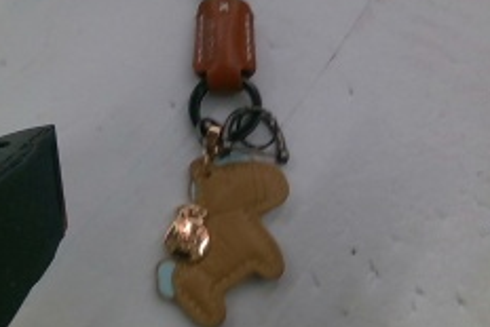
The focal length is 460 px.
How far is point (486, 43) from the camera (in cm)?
19.8
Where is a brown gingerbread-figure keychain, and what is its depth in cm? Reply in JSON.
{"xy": [220, 243], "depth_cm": 15.4}
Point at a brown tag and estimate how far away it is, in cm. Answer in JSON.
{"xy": [222, 43], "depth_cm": 17.7}
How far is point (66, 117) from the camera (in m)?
0.18
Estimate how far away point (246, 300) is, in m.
0.15
